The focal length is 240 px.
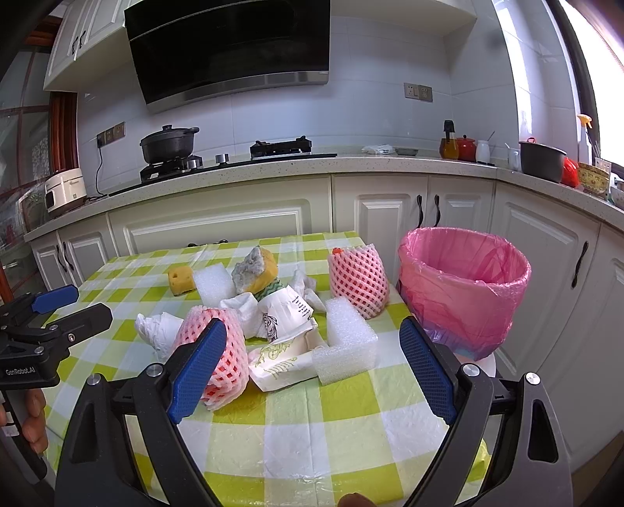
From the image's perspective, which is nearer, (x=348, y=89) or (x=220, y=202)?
(x=220, y=202)

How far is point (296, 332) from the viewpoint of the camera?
0.24m

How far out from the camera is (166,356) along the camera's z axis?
0.22 metres

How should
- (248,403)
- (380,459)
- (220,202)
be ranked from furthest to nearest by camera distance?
1. (220,202)
2. (248,403)
3. (380,459)

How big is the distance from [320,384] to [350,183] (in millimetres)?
530

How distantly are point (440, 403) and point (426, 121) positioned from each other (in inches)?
55.27

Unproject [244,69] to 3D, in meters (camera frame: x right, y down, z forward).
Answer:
(-0.307, -0.843, 0.796)

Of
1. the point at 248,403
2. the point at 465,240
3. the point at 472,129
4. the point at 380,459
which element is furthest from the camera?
the point at 472,129

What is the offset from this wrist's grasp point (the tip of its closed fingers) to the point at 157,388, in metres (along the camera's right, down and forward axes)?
(-0.053, 0.007, -0.070)

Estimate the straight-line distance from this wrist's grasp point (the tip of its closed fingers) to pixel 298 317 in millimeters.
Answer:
160

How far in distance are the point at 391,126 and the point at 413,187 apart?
651 millimetres

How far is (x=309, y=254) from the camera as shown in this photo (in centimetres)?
53.8

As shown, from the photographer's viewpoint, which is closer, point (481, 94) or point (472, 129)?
point (481, 94)

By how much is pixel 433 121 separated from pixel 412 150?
30.6 centimetres

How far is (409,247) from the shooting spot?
0.36 meters

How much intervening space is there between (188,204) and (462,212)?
2.833ft

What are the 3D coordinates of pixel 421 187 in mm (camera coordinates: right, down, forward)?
(322, -212, 646)

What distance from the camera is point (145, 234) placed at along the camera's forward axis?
24.83 inches

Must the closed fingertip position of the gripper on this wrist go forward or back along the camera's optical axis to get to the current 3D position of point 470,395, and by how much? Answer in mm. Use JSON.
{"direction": "back", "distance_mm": 75}

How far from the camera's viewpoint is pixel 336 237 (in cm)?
62.5

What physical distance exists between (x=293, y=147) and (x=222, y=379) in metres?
0.76

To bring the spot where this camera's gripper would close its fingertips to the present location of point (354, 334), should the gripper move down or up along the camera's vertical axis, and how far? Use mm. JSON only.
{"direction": "down", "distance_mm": 41}

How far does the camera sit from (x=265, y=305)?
0.28 meters

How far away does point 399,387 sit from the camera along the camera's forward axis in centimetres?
22.0

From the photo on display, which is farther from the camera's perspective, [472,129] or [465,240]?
[472,129]

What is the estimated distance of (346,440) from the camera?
172 mm

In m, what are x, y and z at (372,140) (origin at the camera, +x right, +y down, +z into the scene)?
(0.302, -0.603, 1.103)
